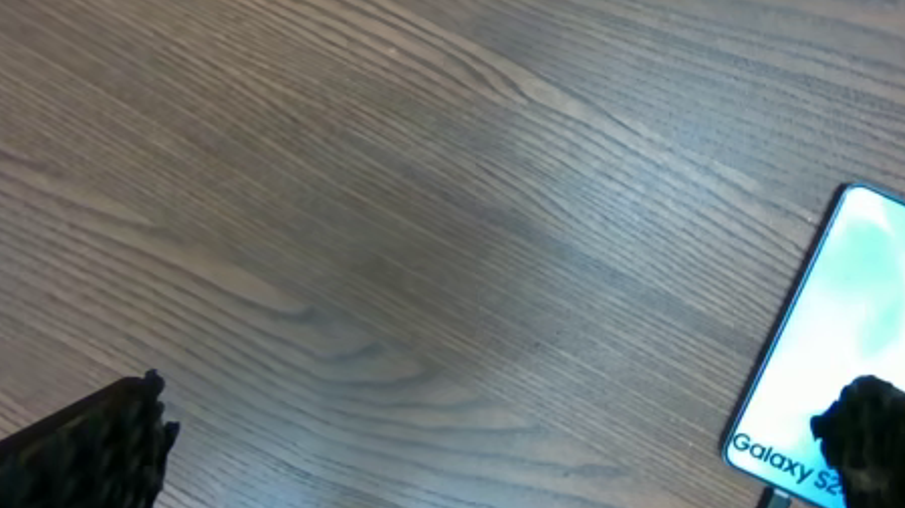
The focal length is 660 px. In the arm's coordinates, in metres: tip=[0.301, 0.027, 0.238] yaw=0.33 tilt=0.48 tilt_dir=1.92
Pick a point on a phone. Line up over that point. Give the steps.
Phone: at (889, 273)
Going straight down, the gripper lands at: (479, 261)
Gap right in the image ~ 0.206 m
Gap up in the image ~ -0.003 m
Image right, in the arm's axes = (cos(yaw), sin(yaw)) = (cos(0.33), sin(0.33)) = (0.946, 0.324)
Image up, in the arm's axes = (-sin(yaw), cos(yaw)) = (-0.324, 0.946)
Move = gap right * image right + gap up * image up = 0.206 * (0.946, 0.324) + (-0.003) * (-0.324, 0.946) = (0.196, 0.064) m
New position = tip + move = (0.301, 0.027) + (0.196, 0.064) = (0.497, 0.091) m
Distance to move = sqrt(0.196**2 + 0.064**2) = 0.206 m
Lined up already (within 0.02 m)? 0.206 >= 0.02, so no
